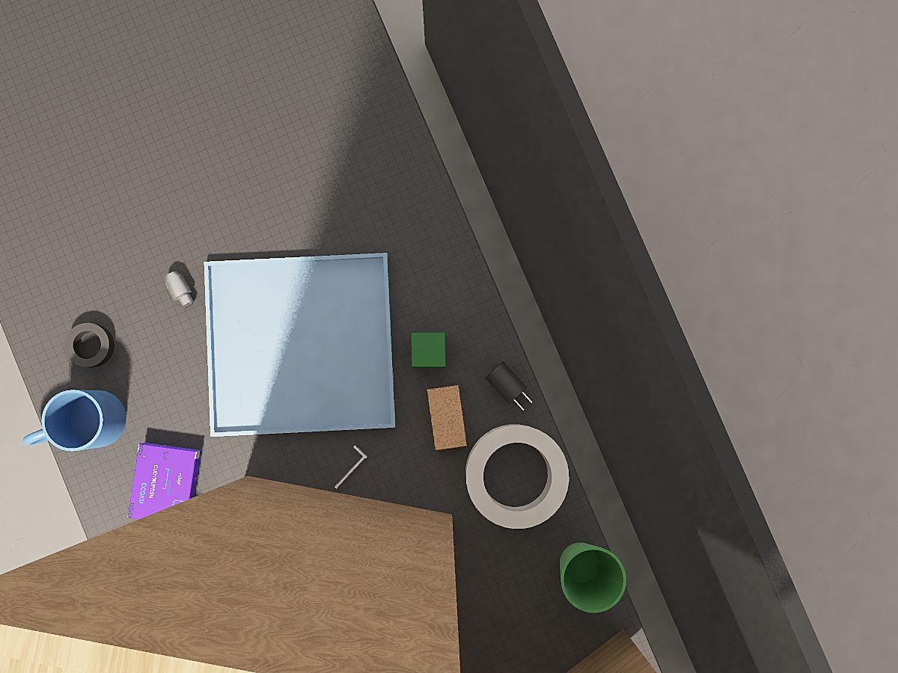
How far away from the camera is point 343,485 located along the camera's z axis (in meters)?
1.199

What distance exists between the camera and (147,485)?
117.3cm

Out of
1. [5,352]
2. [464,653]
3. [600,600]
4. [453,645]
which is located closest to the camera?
[453,645]

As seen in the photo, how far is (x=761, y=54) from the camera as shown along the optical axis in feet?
6.839

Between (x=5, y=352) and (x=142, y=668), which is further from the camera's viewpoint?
(x=5, y=352)

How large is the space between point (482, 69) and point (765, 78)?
0.811 metres

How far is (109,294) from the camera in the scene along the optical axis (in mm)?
1211

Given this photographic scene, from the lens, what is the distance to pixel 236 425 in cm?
120.0

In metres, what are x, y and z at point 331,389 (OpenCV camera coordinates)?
(-0.135, 0.061, 1.203)

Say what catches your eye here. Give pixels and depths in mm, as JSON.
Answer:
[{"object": "block", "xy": [428, 350], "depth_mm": 1170}, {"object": "mug", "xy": [80, 420], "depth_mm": 1199}]

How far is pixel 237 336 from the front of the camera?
120.6cm

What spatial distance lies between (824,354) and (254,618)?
68.06 inches

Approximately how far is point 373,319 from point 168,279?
0.237 meters

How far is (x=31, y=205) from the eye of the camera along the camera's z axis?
121.7 centimetres

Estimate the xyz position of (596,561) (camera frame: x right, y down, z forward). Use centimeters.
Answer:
(16.8, 25.7, 119.1)

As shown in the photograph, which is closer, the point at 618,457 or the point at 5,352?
the point at 618,457

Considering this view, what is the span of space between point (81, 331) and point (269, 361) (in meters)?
0.215

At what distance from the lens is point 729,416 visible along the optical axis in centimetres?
204.3
